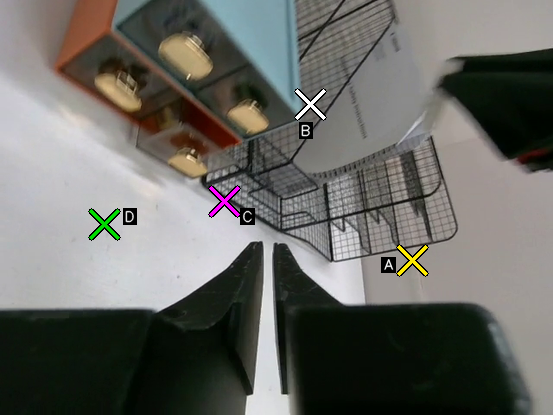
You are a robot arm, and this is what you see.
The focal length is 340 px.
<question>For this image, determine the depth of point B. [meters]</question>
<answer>The camera is 0.503 metres from point B.</answer>
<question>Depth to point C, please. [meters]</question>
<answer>That's 0.442 metres.</answer>
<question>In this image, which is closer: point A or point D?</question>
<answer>Point D.</answer>
